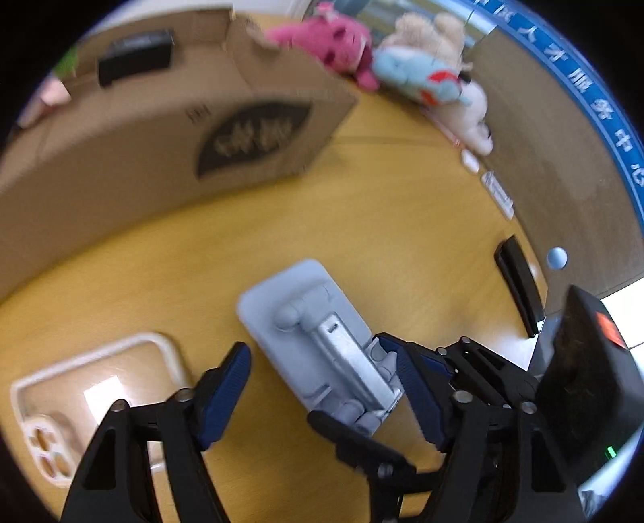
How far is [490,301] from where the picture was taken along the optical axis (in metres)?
0.259

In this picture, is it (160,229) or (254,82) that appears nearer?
(160,229)

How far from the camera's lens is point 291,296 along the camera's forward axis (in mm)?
136

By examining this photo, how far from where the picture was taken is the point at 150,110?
6.5 cm

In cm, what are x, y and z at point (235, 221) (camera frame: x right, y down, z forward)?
(-6.0, -3.7, 15.9)

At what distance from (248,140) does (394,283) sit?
151mm

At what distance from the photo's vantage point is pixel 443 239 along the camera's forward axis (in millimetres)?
252

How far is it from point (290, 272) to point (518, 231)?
0.518 metres

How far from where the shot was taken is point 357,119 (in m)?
0.280

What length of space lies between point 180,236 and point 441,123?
0.522m

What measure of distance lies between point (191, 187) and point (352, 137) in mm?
200

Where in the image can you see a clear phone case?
(96, 398)

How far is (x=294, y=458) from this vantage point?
0.395 feet

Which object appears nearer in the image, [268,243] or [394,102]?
[268,243]

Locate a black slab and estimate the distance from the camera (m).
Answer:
(519,277), 0.281 m

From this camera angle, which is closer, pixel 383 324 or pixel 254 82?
pixel 383 324

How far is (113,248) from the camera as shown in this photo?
116 mm

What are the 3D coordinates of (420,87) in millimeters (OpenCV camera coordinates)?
(153, -302, 291)

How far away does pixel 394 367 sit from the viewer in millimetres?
142
